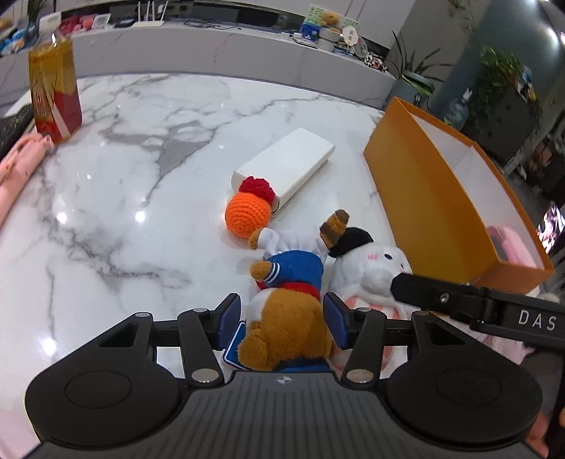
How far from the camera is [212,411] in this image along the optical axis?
47mm

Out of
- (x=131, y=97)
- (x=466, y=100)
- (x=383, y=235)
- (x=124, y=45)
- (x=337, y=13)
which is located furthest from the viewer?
(x=466, y=100)

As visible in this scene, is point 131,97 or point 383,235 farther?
point 131,97

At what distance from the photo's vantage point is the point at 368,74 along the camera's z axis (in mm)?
1538

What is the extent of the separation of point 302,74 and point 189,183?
1.594m

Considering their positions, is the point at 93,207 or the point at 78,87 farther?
the point at 78,87

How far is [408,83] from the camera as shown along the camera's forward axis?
1437 mm

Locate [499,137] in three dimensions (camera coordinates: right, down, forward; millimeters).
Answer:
(2414, -1097, 2041)

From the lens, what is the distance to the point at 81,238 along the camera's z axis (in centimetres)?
18.8

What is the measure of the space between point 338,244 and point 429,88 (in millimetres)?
1927

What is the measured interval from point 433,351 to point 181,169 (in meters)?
0.282

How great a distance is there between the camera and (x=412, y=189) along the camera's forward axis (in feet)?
0.919

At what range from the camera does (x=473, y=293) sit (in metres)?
0.107

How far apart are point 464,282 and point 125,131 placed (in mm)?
420

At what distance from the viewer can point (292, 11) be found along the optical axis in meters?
1.286

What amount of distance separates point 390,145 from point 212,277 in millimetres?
290

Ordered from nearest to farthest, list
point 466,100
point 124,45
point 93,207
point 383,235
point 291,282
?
point 291,282, point 93,207, point 383,235, point 124,45, point 466,100

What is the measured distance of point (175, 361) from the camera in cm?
15.9

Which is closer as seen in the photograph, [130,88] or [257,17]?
[130,88]

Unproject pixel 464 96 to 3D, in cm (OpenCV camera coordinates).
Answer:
(176.0, -135.3, 184.3)

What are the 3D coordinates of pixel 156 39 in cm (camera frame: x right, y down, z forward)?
(-71.8, -112.3, 106.3)

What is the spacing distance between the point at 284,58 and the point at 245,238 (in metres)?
1.584

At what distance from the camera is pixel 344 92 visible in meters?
1.640
